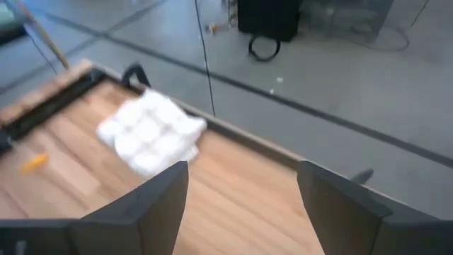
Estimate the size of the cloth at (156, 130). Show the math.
Real span ≈ 19.5 cm
Opposite edges: (127, 162), (178, 107)
Span in the image = √((178 - 127)² + (162 - 107)²) = 75 px
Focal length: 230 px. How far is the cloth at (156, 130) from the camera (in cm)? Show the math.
Distance from the camera = focal length · real span / span in the image = 230 · 19.5 / 75 = 59.8 cm
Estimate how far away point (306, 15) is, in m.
2.628
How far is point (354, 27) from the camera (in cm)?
247.2
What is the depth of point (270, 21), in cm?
228.2
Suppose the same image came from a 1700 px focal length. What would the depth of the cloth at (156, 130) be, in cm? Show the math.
Distance from the camera = focal length · real span / span in the image = 1700 · 19.5 / 75 = 442.0 cm
